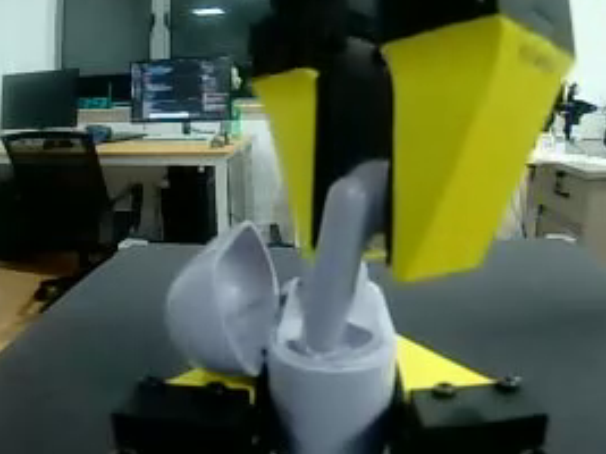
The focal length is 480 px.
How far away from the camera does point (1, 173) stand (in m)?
2.53

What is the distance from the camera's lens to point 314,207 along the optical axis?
0.09 m

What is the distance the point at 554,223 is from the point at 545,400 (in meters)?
1.47

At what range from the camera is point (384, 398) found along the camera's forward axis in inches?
3.08

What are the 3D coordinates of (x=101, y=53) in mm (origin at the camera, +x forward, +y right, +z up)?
(2881, -1389, 1132)

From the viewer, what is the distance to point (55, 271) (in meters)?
2.50

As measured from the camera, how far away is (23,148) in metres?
1.70

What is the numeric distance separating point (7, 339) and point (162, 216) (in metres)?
1.07

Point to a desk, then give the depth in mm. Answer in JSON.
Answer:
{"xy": [175, 148], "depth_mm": 2149}

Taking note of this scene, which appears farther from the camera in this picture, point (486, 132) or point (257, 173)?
point (257, 173)

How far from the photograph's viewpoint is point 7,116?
2432mm

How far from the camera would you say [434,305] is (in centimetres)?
49.4

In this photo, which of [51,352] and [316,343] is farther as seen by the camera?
[51,352]

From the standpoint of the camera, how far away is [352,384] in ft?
0.24

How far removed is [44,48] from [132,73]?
3.403ft

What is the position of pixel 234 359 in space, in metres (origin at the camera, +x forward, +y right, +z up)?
(0.080, -0.012, -0.023)

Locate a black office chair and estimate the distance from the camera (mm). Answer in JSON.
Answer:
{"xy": [55, 196], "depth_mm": 1778}

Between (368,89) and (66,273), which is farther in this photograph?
(66,273)

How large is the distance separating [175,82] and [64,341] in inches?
90.89
